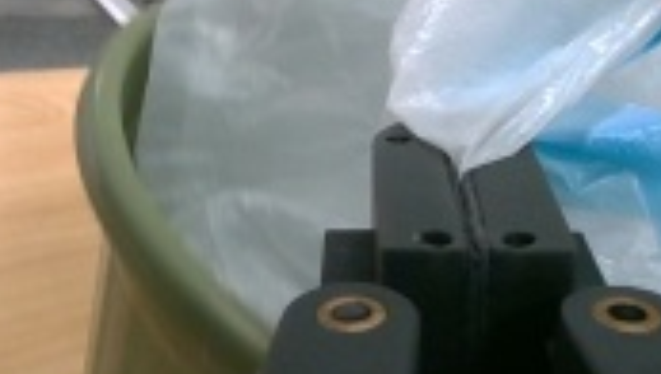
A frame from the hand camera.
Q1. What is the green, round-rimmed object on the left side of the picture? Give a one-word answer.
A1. Bucket

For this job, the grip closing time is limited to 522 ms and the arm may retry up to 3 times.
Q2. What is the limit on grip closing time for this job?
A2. The grip closing time is limited to 522 ms.

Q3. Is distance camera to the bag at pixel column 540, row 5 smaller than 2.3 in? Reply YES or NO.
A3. NO

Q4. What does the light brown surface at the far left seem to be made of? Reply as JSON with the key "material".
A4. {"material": "wood"}

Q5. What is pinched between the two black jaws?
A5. A crinkled, whitish see-through sheet

